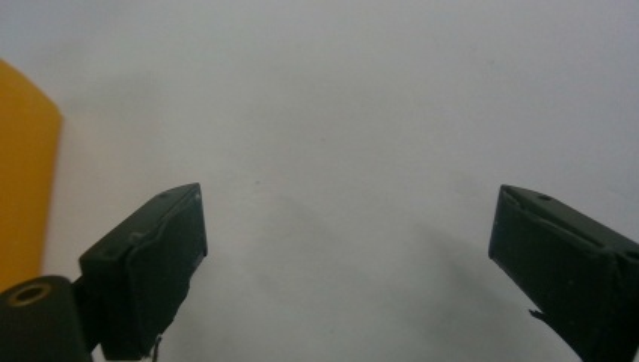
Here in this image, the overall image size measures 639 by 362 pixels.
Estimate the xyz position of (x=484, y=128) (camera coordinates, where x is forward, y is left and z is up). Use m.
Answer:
(0.140, -0.071, 0.022)

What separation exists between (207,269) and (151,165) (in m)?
0.052

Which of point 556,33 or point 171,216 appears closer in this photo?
point 171,216

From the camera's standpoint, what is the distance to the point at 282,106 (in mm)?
147

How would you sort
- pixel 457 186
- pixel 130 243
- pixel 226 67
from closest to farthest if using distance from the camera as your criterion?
pixel 130 243 → pixel 457 186 → pixel 226 67

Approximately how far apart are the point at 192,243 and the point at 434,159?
0.097 meters

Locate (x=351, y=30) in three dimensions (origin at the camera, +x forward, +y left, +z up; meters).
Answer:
(0.169, -0.017, 0.077)

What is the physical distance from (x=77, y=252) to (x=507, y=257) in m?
0.140

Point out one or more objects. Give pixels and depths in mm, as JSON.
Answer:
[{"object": "orange block", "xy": [26, 174], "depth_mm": 119}]

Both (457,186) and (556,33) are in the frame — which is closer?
(457,186)

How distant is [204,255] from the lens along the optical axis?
0.092m

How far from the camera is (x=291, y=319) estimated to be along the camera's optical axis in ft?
0.353

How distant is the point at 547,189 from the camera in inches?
4.99

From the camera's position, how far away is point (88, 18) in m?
0.178

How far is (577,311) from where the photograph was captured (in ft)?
0.208

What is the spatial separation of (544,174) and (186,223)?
13.3cm

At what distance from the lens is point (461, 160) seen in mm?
133

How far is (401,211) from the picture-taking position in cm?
12.4
